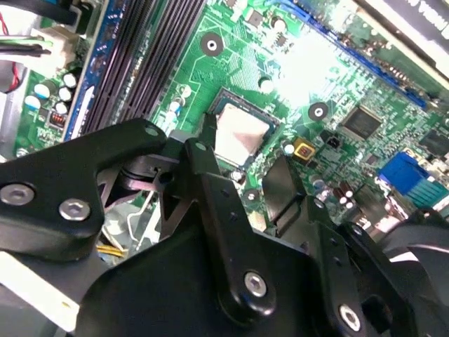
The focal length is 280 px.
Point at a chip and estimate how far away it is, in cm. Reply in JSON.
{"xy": [360, 124], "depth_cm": 17.2}
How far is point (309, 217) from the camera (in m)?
0.110
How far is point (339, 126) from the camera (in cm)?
17.6
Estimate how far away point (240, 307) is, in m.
0.059
